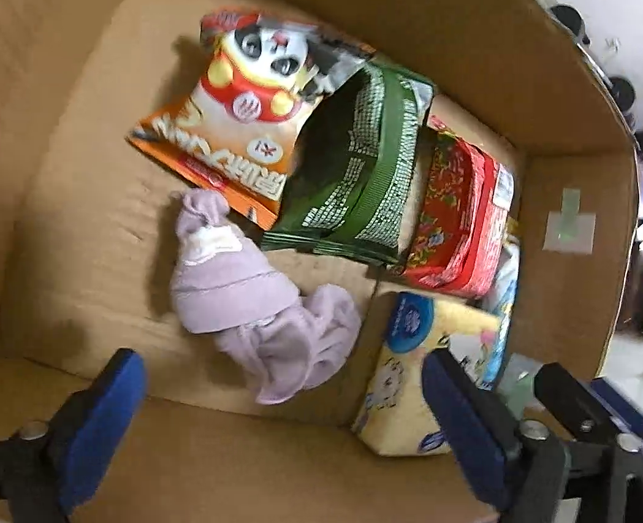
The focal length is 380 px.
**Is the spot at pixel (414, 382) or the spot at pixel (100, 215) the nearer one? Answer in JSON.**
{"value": "spot at pixel (100, 215)"}

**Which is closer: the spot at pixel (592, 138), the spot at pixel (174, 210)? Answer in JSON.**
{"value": "spot at pixel (174, 210)"}

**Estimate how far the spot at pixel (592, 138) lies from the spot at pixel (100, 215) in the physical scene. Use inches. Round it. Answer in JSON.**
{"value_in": 12}

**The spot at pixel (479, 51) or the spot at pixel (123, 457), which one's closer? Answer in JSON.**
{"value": "spot at pixel (123, 457)"}

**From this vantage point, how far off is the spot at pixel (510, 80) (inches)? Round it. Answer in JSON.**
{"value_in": 7}

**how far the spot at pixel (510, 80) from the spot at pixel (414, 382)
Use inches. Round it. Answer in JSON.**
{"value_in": 7}

